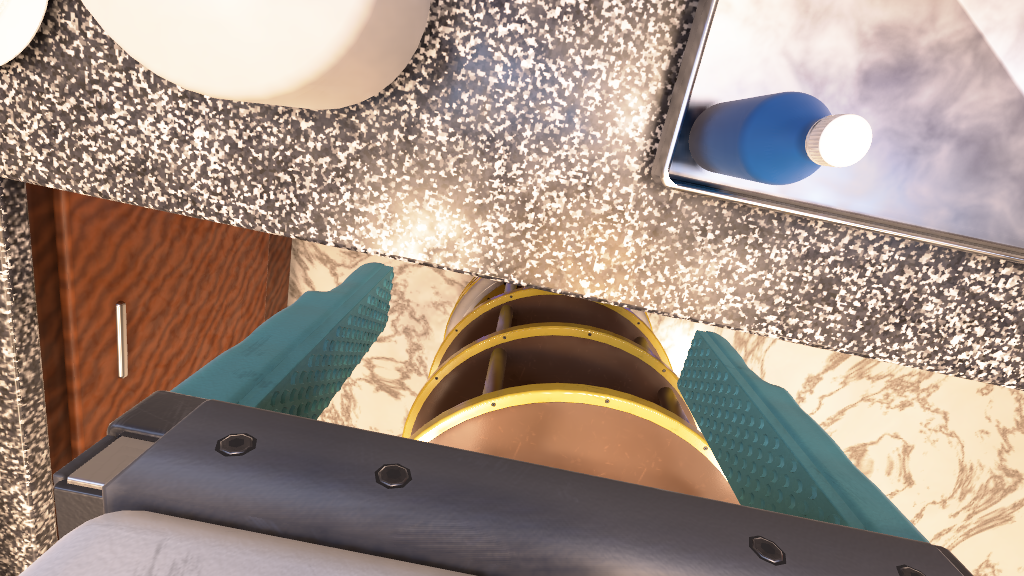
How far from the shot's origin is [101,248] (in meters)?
0.80

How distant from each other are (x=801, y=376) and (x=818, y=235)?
1212 millimetres

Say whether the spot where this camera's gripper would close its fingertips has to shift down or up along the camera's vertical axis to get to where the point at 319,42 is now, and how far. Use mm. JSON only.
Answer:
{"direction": "up", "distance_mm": 184}

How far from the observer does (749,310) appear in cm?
59.2

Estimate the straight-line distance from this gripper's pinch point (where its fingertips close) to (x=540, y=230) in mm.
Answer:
401

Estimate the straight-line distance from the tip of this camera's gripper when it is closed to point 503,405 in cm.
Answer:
48.5

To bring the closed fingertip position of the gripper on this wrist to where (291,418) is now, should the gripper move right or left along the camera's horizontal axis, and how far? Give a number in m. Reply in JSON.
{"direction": "left", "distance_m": 0.042}

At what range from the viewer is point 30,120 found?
569 mm

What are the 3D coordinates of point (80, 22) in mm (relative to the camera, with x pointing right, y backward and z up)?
(-461, -536, 283)

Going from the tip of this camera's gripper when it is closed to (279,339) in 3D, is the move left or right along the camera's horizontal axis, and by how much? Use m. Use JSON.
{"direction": "left", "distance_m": 0.063}

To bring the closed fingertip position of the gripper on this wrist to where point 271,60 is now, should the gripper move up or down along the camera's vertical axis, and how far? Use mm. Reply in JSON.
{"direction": "up", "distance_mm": 172}

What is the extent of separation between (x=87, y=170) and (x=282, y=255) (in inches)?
36.04

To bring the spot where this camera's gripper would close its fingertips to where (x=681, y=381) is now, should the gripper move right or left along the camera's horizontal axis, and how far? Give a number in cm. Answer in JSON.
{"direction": "right", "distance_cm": 5.3}

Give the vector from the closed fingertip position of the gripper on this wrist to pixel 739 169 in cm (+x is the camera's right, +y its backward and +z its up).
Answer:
(17.6, -22.5, 11.1)

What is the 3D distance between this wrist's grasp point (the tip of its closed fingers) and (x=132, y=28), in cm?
36.4

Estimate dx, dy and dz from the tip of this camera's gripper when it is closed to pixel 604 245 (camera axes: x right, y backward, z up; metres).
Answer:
(0.097, -0.393, 0.064)

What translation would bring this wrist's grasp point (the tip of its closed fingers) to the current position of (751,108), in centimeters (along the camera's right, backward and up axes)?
(17.5, -20.2, 15.3)

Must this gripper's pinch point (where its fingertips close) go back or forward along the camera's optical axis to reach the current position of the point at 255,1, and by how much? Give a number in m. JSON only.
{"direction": "forward", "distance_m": 0.135}

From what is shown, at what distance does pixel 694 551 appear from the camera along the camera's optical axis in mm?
64

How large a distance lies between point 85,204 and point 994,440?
243.1cm
